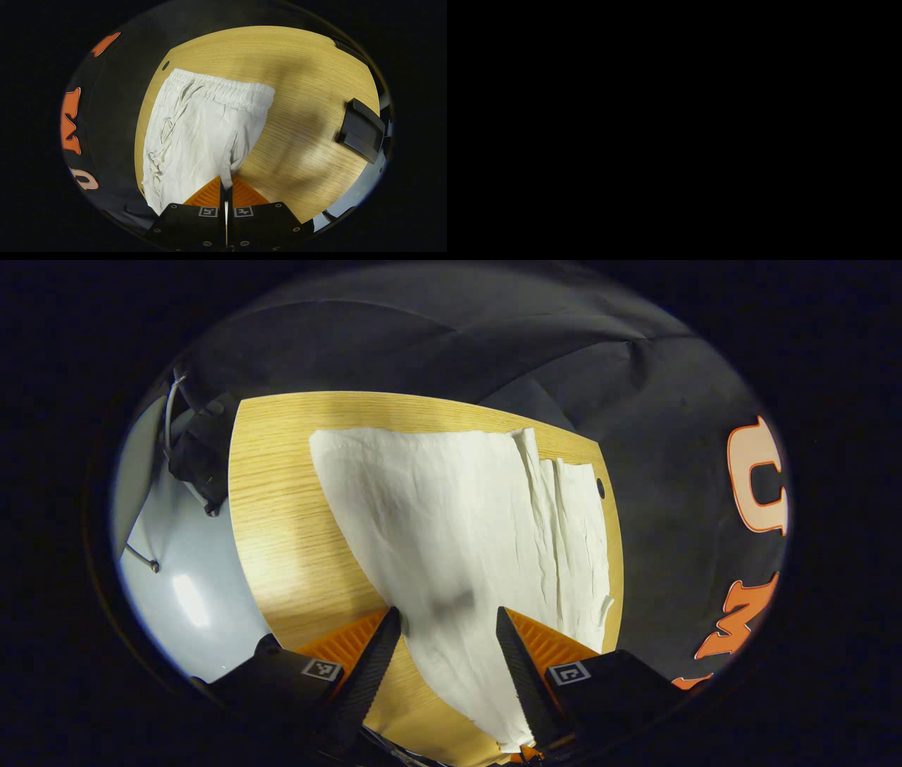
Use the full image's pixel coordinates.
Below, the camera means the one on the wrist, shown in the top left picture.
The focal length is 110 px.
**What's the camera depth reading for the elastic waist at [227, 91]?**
Along the camera's viewing axis, the elastic waist at [227, 91] is 6.0 inches out.

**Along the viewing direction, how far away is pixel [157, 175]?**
The range from the camera to pixel [157, 175] is 9.7 inches.

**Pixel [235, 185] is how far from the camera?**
Pixel [235, 185] sits 4.3 inches from the camera.

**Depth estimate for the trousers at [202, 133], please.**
From the viewpoint of this photo, the trousers at [202, 133] is 6.6 inches away.

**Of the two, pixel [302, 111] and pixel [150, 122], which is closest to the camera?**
In this photo, of pixel [302, 111] and pixel [150, 122], the one closer to the camera is pixel [302, 111].

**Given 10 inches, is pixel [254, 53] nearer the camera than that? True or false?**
true

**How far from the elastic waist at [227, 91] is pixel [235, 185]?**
The elastic waist at [227, 91] lies at a distance from pixel [235, 185] of about 5.5 inches.

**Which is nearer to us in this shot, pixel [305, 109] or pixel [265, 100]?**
Of pixel [305, 109] and pixel [265, 100], nearest the camera position is pixel [305, 109].

